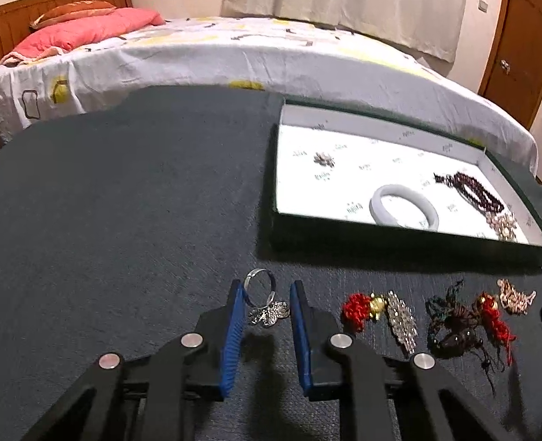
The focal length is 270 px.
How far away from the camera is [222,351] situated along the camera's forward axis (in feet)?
0.24

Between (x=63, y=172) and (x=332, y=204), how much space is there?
0.28m

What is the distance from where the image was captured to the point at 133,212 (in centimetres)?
20.2

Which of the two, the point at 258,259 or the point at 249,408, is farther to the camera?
the point at 258,259

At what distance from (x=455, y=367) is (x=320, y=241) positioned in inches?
5.20

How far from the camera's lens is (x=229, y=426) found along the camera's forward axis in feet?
0.34

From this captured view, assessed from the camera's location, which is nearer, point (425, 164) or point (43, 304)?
point (43, 304)

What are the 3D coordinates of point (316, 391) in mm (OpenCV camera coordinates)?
(12, 46, 62)

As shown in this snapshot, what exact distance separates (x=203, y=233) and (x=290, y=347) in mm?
102

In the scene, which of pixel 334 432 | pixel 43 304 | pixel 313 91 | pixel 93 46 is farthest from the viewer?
pixel 93 46

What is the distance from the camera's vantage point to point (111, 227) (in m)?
0.19

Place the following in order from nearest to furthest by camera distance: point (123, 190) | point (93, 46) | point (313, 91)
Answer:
1. point (123, 190)
2. point (313, 91)
3. point (93, 46)

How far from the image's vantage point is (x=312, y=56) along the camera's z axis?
490mm

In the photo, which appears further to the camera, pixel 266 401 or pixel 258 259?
pixel 258 259

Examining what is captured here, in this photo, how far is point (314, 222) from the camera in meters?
0.17

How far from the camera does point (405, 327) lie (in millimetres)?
147

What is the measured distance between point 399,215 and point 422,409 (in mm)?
205

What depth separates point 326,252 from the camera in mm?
188

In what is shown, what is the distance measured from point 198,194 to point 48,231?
142mm

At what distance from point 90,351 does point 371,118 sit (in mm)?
376

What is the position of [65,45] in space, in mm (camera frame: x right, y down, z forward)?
(-768, -660, 636)

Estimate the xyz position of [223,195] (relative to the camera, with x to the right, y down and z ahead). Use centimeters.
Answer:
(-4.0, -2.1, 22.6)

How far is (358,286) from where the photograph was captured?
0.568ft
